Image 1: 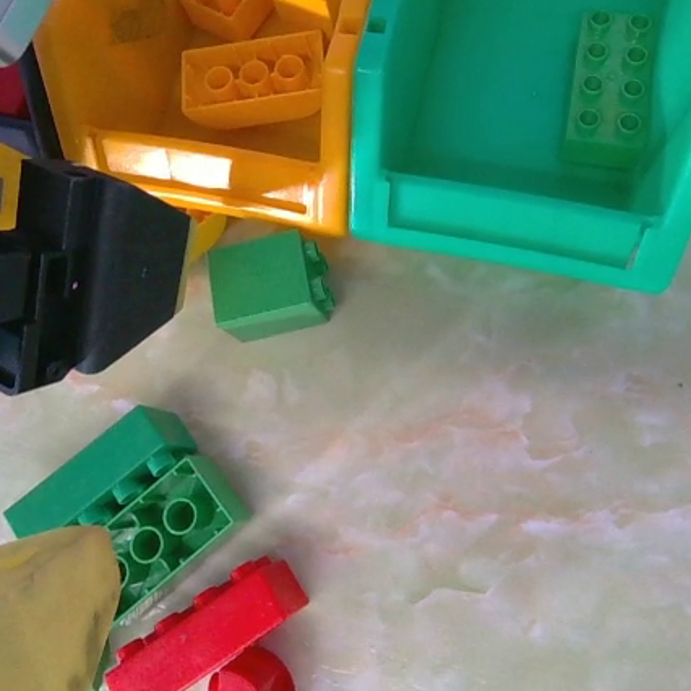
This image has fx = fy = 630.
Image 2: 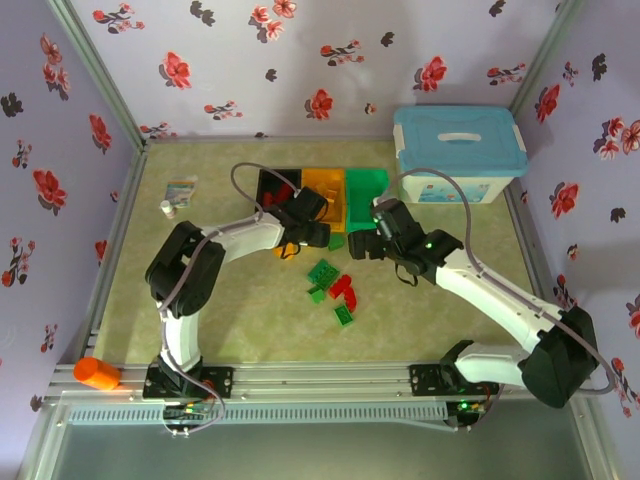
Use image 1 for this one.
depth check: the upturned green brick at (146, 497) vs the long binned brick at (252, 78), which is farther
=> long binned brick
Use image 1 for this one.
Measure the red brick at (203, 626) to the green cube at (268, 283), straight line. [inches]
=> 4.8
